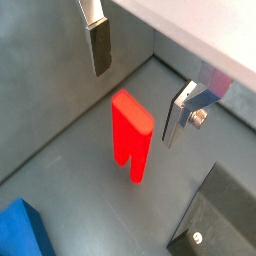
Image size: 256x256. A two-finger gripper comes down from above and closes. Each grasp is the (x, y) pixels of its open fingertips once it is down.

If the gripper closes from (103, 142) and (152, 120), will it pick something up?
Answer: Yes

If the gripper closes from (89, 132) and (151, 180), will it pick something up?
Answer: No

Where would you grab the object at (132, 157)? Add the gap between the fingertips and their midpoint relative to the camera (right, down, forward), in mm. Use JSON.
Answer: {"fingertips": [[98, 127], [163, 138]], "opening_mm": 81, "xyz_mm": [7, 4, 192]}

